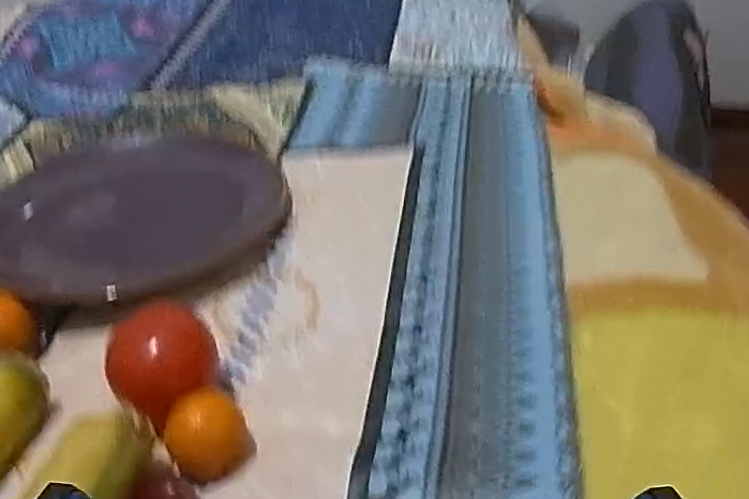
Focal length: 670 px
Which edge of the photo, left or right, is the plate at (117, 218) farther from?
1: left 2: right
2
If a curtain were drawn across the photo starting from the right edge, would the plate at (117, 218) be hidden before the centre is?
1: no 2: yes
1
